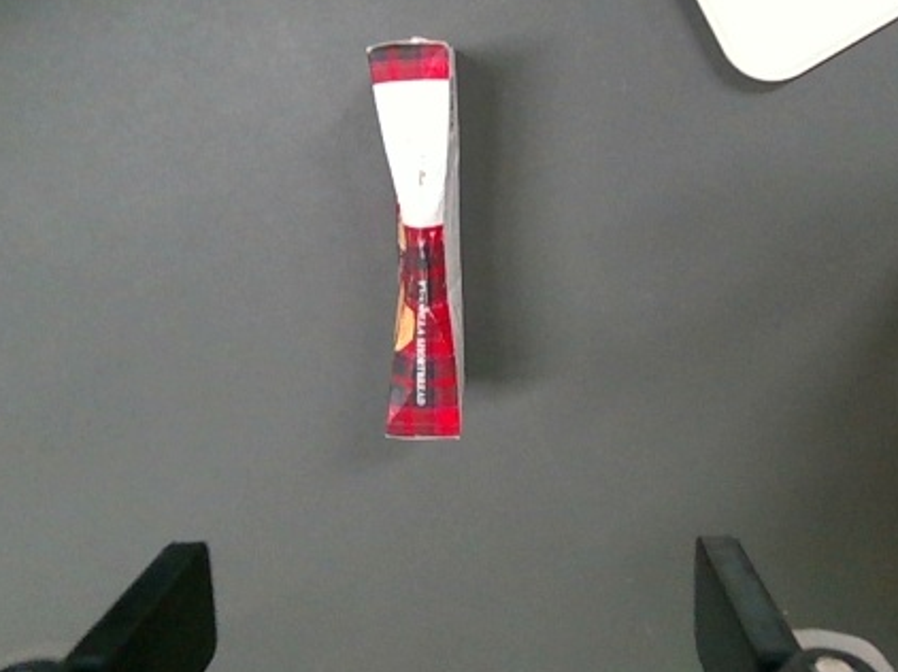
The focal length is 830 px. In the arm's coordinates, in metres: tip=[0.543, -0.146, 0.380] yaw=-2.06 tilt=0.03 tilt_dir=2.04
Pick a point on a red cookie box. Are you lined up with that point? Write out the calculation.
Red cookie box: at (418, 273)
Spot straight below the gripper: (497, 252)
Error right in the image ≈ -0.038 m
Error up in the image ≈ 0.007 m, ignoring height (the point only appears below the landing spot because of the viewpoint)
Image right, in the arm's axes = (cos(yaw), sin(yaw)) = (cos(-2.06), sin(-2.06)) = (-0.470, -0.883)
Image up, in the arm's axes = (-sin(yaw), cos(yaw)) = (0.883, -0.470)
Move = error right * image right + error up * image up = -0.038 * (-0.470, -0.883) + 0.007 * (0.883, -0.470) = (0.024, 0.030) m
Goal = tip + move = (0.543, -0.146) + (0.024, 0.030) = (0.567, -0.116) m
Distance to move = sqrt(0.024^2 + 0.030^2) = 0.038 m
Lined up (within 0.02 m)? 0.038 >= 0.02, so no
